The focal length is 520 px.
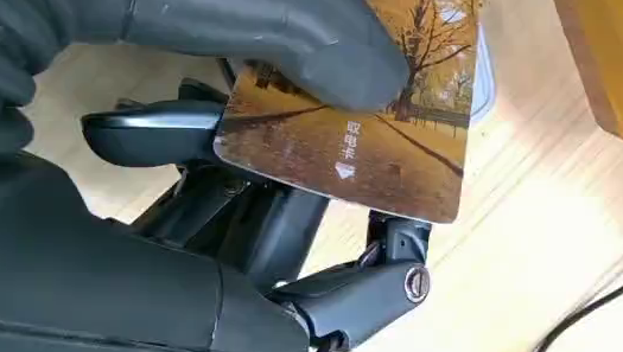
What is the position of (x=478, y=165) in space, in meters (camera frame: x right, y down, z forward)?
(0.073, -0.005, 0.216)

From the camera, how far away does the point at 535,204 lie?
237mm

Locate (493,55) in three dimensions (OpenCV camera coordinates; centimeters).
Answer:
(7.3, -4.9, 19.7)

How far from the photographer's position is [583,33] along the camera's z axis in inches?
7.55

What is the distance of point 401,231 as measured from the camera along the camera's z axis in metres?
0.128

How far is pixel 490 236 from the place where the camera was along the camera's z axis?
235mm

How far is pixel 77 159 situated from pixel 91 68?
0.102 feet

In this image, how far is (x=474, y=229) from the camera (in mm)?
230

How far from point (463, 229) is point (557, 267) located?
0.074 m

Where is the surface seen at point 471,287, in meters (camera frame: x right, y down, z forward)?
(0.079, 0.055, 0.245)

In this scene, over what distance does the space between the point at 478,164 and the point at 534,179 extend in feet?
0.117

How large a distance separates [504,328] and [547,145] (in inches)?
4.17

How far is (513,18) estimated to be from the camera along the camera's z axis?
19.3 cm

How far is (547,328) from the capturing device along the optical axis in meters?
0.280

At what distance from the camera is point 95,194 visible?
0.188 meters

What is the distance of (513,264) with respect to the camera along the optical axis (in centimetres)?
24.8
